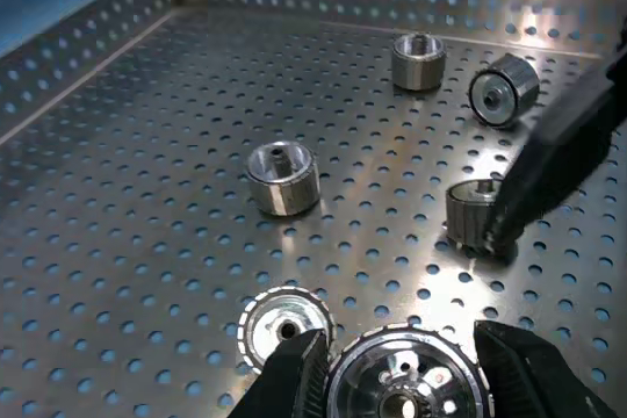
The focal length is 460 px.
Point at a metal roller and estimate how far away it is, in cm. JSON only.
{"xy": [419, 53], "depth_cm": 30.8}
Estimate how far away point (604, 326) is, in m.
0.205
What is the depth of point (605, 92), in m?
0.121
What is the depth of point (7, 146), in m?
0.305
